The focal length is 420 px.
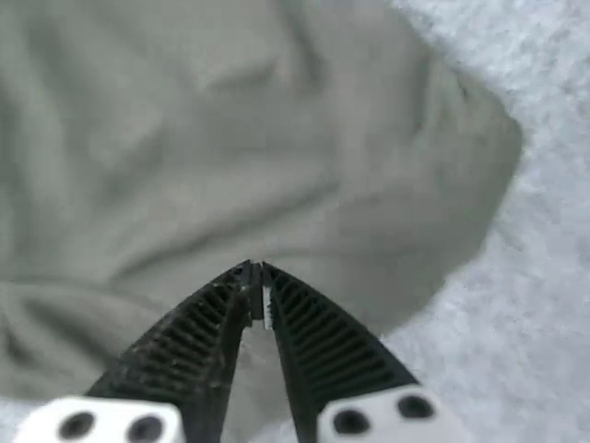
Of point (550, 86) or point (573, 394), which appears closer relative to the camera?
point (550, 86)

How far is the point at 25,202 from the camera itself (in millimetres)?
168

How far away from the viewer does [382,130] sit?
15.9 cm

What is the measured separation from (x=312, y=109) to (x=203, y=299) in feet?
0.273

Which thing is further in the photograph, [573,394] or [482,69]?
[573,394]

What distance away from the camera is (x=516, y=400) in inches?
7.79

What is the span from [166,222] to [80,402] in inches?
3.94

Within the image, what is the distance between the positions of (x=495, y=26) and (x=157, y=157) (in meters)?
0.132

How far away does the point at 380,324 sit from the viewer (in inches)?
7.30

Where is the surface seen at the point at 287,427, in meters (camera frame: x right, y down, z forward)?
(-0.001, 0.103, 0.205)

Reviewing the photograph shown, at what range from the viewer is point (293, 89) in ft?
0.506

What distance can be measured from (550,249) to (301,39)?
0.429 ft

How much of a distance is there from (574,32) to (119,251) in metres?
0.191

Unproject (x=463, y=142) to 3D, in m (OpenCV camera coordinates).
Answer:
(0.066, -0.028, 0.160)

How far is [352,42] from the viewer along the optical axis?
14.9cm

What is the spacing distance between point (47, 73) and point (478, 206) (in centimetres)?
17.1

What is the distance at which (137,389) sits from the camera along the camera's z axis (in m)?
0.083

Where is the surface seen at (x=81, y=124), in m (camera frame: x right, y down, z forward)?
(-0.078, -0.034, 0.158)

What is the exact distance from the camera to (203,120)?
15.8cm

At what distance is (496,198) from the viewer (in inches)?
6.56
